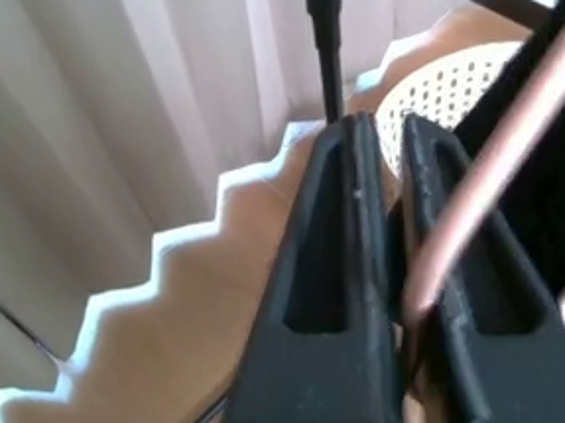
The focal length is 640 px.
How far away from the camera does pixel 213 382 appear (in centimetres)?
121.1

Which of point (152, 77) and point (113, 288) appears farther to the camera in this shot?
point (113, 288)

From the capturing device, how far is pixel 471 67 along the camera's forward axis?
3.873ft

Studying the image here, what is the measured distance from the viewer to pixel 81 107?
3.082ft

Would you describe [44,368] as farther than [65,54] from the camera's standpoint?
Yes

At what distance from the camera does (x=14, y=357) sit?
1.141m

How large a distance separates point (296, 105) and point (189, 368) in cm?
56.1

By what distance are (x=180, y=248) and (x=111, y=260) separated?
196 millimetres

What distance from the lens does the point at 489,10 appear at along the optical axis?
1607mm

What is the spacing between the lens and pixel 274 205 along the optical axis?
1424 millimetres

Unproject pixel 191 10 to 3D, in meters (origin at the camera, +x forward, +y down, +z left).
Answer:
(0.950, -0.299, 0.133)

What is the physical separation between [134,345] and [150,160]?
0.385m

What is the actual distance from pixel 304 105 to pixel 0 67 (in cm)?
67.2

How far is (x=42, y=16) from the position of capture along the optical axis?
79.9 cm

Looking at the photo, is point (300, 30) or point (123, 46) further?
point (300, 30)

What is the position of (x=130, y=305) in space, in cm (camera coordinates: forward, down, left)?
(132.8, 18.7, 29.9)

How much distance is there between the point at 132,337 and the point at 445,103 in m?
0.759

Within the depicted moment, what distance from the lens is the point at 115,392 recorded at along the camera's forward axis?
1227 mm

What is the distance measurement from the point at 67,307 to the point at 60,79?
0.497 metres

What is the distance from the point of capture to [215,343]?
1.255m

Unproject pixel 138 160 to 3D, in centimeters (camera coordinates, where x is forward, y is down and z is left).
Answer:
(109.5, -8.8, 23.7)
